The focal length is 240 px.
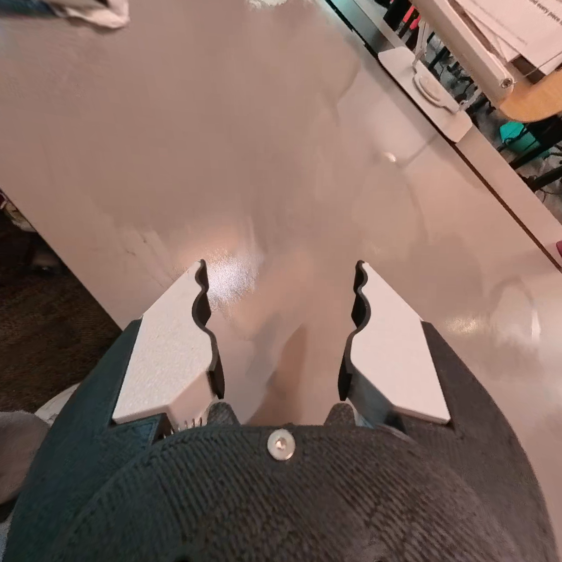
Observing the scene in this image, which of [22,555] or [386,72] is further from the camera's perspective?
[386,72]

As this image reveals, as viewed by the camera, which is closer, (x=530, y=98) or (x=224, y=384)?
(x=224, y=384)

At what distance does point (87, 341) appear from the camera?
720mm

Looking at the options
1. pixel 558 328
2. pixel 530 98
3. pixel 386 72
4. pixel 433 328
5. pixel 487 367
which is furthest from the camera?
pixel 386 72

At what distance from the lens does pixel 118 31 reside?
0.23m

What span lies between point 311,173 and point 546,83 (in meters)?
0.37

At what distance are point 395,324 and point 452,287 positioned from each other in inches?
10.80

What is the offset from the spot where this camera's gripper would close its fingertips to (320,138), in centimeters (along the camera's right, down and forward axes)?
(5.0, -16.4, 14.3)

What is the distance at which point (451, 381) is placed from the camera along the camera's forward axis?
0.218 ft

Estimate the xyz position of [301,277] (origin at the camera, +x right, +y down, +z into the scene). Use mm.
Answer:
(19, -3, 215)

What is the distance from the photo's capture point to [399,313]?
0.09m

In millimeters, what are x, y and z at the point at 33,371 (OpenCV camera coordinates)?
(-684, 250, 652)

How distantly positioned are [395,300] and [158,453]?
92mm

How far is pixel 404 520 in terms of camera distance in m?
0.04

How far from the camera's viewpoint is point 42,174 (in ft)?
0.53

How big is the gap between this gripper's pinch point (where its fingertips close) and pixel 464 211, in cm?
38.1

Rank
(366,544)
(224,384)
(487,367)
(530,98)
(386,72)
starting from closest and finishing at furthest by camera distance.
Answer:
(366,544) < (224,384) < (487,367) < (530,98) < (386,72)

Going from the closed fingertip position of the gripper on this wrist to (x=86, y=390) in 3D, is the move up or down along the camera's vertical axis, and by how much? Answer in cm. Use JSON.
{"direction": "down", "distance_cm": 4.4}

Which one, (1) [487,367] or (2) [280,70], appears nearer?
(1) [487,367]

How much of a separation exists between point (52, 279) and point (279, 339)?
0.90 m

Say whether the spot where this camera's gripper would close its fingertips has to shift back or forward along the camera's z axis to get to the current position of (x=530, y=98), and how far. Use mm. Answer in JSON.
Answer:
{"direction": "forward", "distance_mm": 183}

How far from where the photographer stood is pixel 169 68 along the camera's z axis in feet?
0.78

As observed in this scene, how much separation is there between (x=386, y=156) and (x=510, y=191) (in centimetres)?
34.0

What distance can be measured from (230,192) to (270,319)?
121 millimetres

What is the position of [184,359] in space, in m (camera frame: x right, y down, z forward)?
(-0.030, 0.024, 0.072)

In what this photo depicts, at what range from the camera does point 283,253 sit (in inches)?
8.48

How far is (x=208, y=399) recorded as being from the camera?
0.239ft
